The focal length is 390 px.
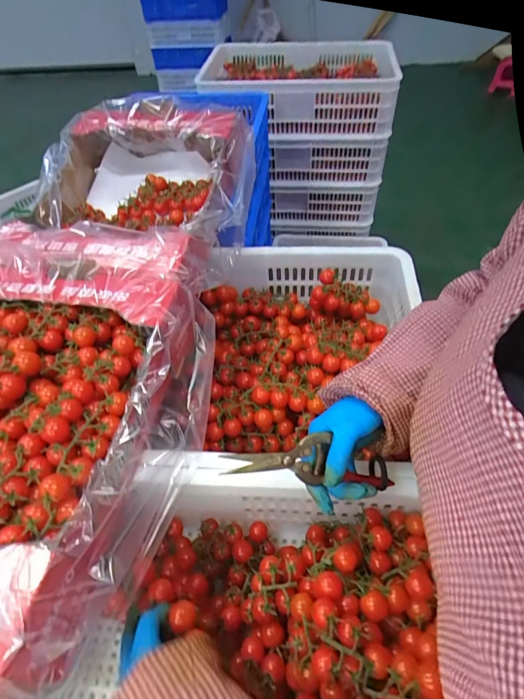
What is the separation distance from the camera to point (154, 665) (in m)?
0.32

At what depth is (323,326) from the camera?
2.281 feet

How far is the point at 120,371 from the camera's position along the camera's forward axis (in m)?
0.43

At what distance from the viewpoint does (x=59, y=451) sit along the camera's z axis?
37.8 cm

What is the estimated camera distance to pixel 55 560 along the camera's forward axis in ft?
0.99

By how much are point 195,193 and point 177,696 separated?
0.67m

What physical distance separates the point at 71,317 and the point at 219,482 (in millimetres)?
269

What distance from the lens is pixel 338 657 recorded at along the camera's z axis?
0.34m

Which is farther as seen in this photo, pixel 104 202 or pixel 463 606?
pixel 104 202

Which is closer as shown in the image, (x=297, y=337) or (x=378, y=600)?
(x=378, y=600)

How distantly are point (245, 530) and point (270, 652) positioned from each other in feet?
0.51

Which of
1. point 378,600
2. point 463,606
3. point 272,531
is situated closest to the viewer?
point 463,606

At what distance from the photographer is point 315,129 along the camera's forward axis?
4.211 ft

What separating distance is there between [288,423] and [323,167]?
42.73 inches

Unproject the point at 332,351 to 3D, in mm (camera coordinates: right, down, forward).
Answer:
(106, 3, 594)

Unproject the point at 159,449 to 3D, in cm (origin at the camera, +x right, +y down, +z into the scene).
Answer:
(-12.0, 11.8, 46.1)

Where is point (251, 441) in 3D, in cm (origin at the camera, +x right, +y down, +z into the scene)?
(-1.5, 13.5, 58.1)

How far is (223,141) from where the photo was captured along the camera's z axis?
67.2 centimetres

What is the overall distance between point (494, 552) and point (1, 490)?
38.8 cm

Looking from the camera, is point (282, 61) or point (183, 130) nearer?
point (183, 130)

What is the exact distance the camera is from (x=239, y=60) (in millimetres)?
1441

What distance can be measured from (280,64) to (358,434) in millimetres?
1517

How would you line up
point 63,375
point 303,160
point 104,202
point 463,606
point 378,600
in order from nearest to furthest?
1. point 463,606
2. point 378,600
3. point 63,375
4. point 104,202
5. point 303,160
